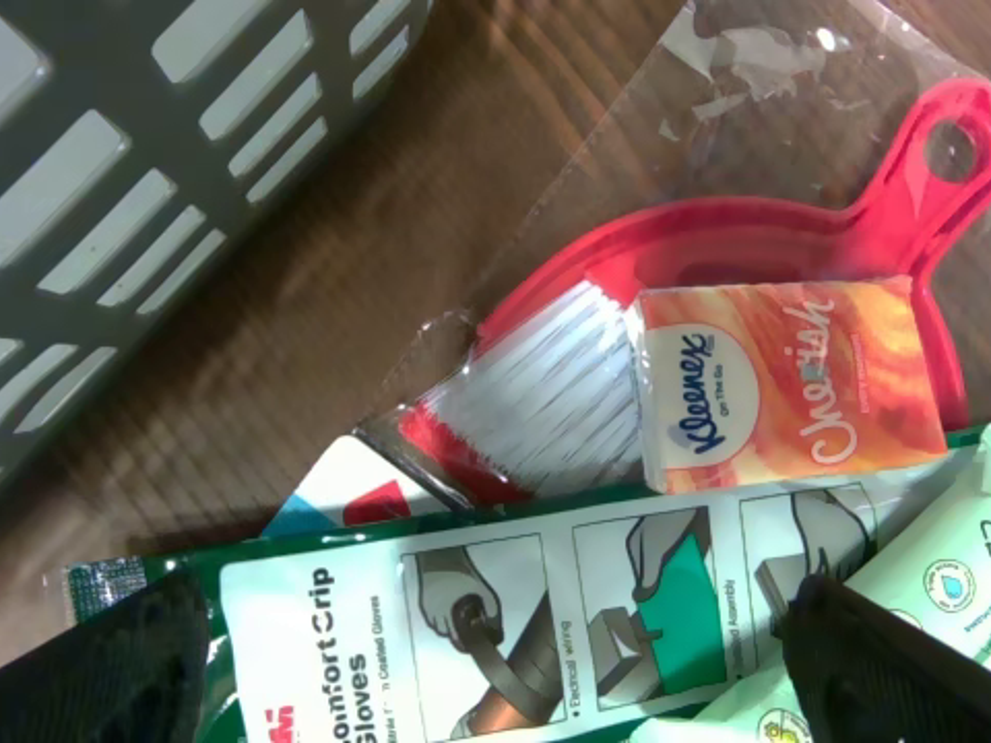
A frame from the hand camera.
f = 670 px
### If every pixel's x is replaced by image width minus x, does the red brush at 527,424 then sit to the right or left of the orange-and-white packet at 785,391?
right

### With a horizontal ruler's zero at the left edge of the photo, which has the larger reading, the orange-and-white packet at 785,391 or the red brush at 527,424?
the orange-and-white packet

